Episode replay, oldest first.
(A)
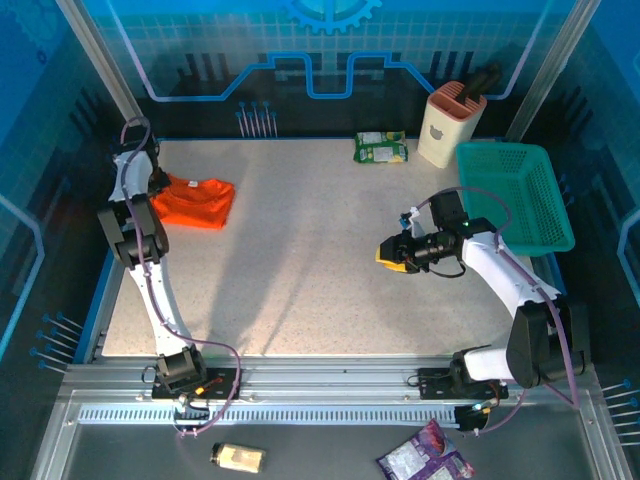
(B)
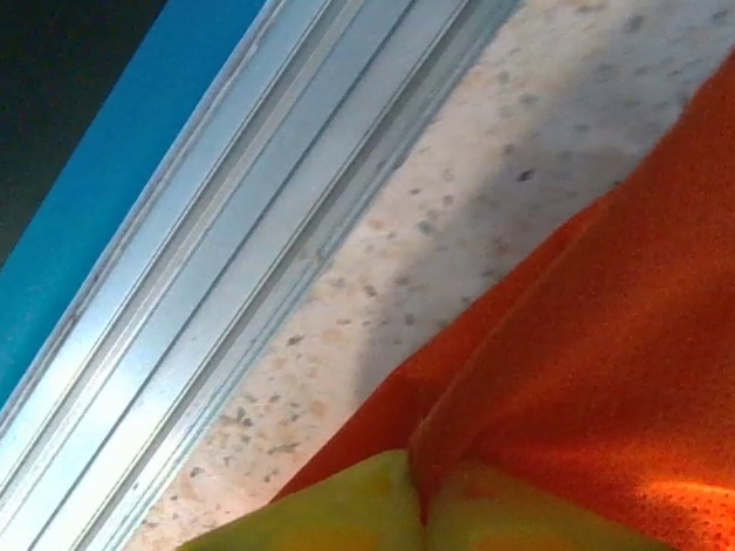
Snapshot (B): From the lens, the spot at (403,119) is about 13.0 centimetres away.
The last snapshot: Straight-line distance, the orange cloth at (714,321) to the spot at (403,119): 7.0 centimetres.
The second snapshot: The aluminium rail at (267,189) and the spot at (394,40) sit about 4.1 centimetres from each other.
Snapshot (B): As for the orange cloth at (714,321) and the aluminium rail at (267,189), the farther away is the aluminium rail.
